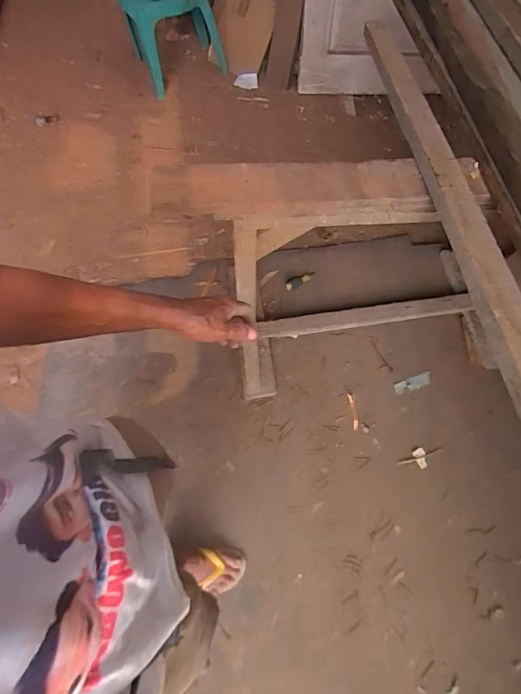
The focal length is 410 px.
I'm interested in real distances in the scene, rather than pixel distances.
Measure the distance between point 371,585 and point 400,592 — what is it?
0.076m

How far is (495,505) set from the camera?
47.90 inches

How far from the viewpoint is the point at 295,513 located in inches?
48.29

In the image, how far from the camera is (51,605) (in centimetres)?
30.1

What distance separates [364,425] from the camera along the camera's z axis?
4.313 ft

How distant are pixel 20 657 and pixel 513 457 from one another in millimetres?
1342

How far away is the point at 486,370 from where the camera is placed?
1.353 m

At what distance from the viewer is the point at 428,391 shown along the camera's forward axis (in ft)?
4.395

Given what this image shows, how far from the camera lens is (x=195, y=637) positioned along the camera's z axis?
0.644 metres

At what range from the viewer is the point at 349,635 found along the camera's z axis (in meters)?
1.144

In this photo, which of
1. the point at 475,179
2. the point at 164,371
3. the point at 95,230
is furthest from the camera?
the point at 95,230

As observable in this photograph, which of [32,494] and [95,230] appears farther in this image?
[95,230]

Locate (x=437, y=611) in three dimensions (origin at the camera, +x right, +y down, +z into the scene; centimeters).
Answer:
(46.4, 66.2, 114.5)

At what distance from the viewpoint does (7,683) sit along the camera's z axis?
0.263m

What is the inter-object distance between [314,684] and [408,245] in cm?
132.1

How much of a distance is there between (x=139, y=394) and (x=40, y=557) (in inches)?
43.07

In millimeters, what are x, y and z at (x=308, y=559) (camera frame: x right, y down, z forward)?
(138, 548, 1198)

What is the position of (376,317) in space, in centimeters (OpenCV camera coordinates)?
(40.0, -11.1, 137.7)

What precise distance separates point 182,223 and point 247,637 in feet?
4.286

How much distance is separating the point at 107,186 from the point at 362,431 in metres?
1.348

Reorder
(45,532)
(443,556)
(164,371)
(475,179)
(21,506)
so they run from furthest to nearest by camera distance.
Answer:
(164,371) → (443,556) → (475,179) → (45,532) → (21,506)

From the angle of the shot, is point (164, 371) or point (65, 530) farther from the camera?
point (164, 371)

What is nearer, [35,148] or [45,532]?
[45,532]
